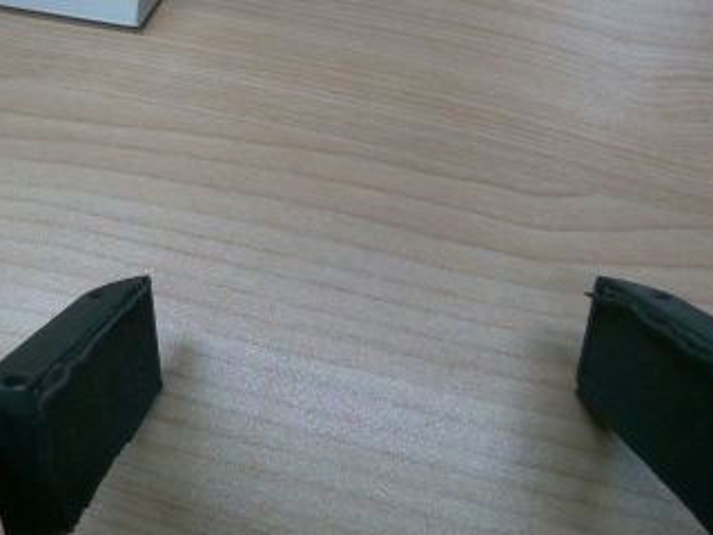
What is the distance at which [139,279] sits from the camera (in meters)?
0.079

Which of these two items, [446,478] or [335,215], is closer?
[446,478]

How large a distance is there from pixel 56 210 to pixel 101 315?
0.064 metres

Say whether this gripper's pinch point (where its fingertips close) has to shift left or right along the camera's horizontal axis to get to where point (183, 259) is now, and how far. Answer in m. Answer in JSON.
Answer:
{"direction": "left", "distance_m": 0.042}

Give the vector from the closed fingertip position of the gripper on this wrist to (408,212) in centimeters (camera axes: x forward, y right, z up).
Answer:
(0.7, 1.1, 2.0)

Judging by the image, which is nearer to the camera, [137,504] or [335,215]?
[137,504]

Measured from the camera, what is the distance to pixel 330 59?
142mm

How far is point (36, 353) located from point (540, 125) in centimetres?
12.8

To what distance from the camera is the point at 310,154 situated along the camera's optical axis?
0.126 meters

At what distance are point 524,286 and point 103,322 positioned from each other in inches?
3.42

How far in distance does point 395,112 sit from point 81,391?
10.5 centimetres

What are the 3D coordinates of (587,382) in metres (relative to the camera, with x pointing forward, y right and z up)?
(0.097, 0.045, -0.022)

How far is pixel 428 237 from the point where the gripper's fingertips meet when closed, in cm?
2.1

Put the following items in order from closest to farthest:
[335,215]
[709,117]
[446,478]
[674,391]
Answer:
1. [674,391]
2. [446,478]
3. [335,215]
4. [709,117]

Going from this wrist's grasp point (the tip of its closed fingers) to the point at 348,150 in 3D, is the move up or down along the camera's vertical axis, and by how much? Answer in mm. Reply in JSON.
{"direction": "up", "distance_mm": 37}

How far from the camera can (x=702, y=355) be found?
0.065 metres

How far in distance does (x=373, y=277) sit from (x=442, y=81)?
6.6cm

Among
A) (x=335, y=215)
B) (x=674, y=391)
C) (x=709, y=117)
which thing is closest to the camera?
(x=674, y=391)

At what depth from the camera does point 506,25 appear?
0.152 m

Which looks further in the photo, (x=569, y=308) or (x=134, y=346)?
(x=569, y=308)

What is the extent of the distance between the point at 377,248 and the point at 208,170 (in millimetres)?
48

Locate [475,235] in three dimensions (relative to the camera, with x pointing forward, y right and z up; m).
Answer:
(0.118, 0.028, 0.008)

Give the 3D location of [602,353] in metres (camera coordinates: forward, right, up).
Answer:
(0.083, 0.041, -0.014)

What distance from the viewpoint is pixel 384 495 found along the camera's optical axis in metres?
0.091

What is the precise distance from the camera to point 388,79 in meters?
0.140

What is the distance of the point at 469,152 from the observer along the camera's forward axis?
129 mm

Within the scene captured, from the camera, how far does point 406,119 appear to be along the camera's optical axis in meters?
0.133
